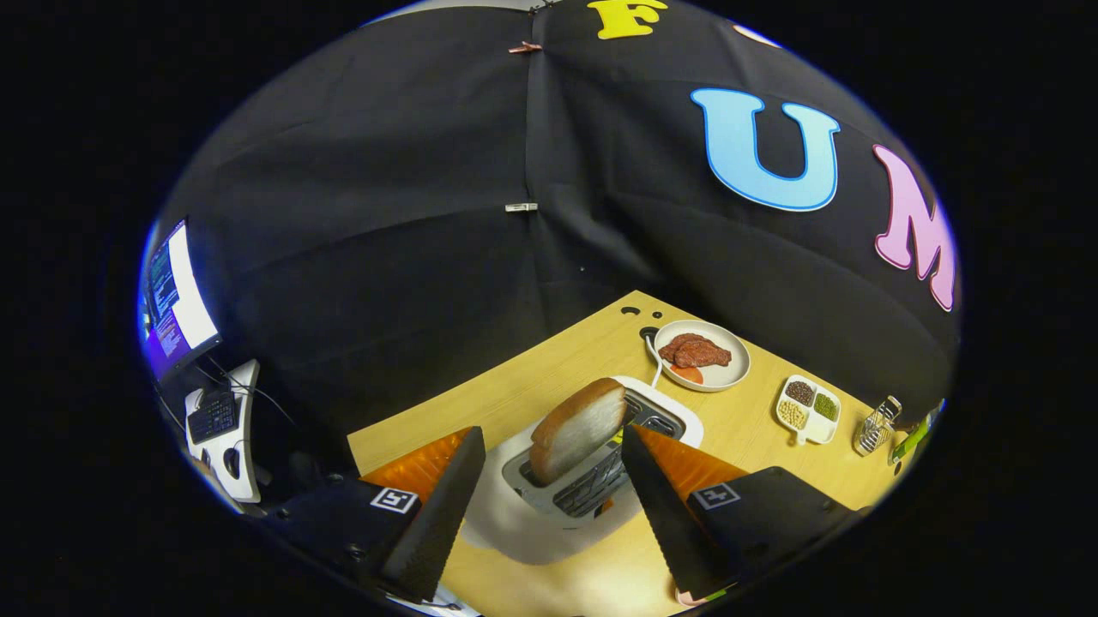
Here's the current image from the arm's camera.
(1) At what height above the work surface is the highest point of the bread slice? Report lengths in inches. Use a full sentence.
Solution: The top of the bread slice is 9 inches above the work surface.
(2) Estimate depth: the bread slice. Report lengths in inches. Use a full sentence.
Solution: From the lens, the bread slice is about 7 inches away.
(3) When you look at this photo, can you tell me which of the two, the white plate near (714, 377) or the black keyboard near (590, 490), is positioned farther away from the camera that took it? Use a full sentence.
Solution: Between the black keyboard near (590, 490) and the white plate near (714, 377), the one that lies farther from the camera is the white plate.
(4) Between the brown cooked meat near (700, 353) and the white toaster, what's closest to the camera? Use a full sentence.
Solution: Of the brown cooked meat near (700, 353) and the white toaster, the lower depth value goes to the white toaster.
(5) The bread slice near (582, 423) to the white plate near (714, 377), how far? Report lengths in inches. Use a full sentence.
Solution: The white plate near (714, 377) lies at a distance from the bread slice near (582, 423) of about 16 inches.
